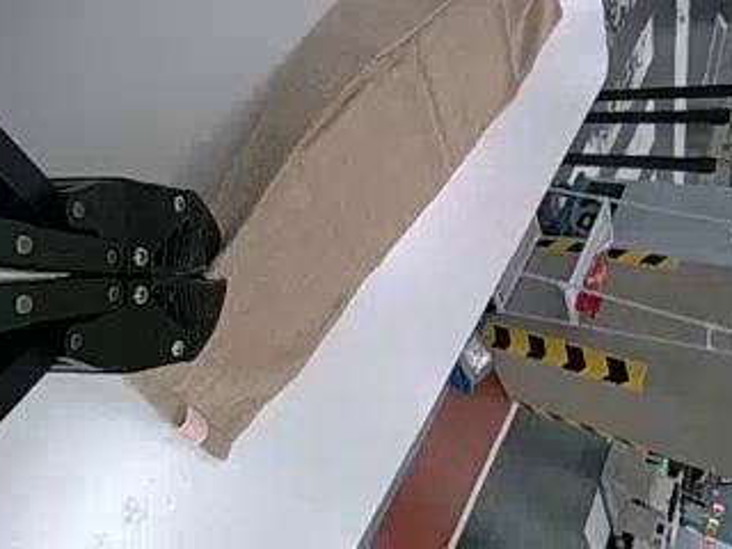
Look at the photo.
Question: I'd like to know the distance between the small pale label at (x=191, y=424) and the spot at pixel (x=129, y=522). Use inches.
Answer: Around 3.1 in, point to point.

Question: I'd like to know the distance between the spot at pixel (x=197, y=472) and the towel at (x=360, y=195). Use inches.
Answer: Around 10.9 in, point to point.

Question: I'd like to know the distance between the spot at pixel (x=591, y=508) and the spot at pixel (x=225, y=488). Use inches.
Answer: Around 258.8 in, point to point.

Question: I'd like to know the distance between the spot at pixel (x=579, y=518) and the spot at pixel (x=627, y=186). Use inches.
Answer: Around 168.3 in, point to point.

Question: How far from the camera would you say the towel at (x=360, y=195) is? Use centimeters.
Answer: Around 47.3 cm.

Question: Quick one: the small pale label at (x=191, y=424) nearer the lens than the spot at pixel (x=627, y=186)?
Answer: yes

